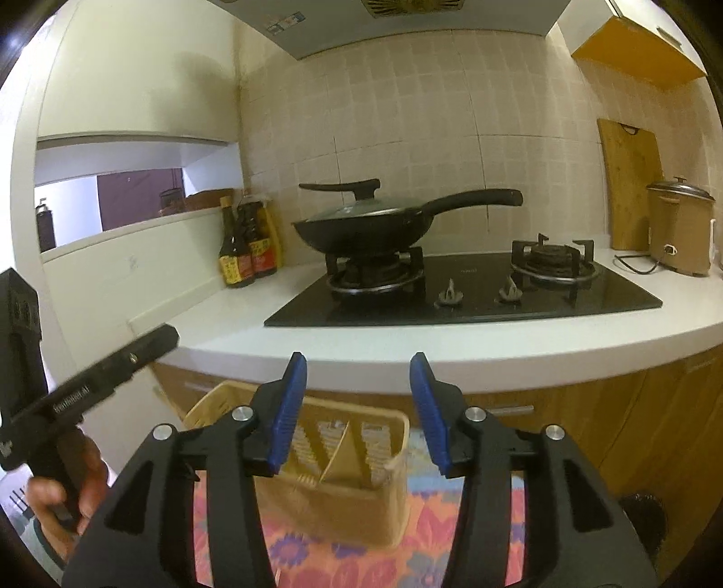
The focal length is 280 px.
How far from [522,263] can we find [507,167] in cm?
36.8

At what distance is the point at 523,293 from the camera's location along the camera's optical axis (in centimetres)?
41.6

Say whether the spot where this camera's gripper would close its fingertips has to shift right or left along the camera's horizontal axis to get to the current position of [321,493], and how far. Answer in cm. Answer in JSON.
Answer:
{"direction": "left", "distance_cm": 2.6}

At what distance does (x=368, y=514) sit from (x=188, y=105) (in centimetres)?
101.2

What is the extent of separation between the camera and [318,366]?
0.344 m

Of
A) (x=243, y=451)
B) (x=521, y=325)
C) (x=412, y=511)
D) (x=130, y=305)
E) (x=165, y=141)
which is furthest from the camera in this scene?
(x=165, y=141)

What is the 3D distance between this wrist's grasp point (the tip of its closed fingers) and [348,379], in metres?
0.222

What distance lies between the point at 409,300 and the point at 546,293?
0.821ft

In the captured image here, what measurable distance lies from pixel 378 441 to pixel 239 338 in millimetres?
321

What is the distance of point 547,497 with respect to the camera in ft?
0.143

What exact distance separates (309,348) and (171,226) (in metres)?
0.551

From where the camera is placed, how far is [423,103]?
688 mm

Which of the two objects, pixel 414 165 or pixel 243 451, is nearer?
pixel 243 451

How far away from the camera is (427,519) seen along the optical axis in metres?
0.207

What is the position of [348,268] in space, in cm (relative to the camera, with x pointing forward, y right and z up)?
(62.3, -2.7, 5.8)

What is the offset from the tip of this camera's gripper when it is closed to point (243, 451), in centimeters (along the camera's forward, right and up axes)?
(-6.5, -3.4, -0.7)

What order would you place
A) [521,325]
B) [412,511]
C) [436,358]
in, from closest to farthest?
[412,511], [436,358], [521,325]

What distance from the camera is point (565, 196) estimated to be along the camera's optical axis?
2.171 ft

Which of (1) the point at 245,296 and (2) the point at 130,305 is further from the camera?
(1) the point at 245,296

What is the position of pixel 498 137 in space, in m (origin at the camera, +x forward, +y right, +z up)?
(0.666, 0.417, 0.473)

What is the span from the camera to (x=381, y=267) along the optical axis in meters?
0.583

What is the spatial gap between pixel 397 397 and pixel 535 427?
223 millimetres

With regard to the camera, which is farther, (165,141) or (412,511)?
(165,141)

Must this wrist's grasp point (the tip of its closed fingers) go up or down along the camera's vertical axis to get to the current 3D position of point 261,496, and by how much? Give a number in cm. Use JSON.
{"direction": "down", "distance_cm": 14.2}

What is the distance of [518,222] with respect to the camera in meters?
0.739

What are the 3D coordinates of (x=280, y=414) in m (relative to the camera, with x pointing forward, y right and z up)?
(0.081, -0.026, -0.038)

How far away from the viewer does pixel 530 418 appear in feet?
1.026
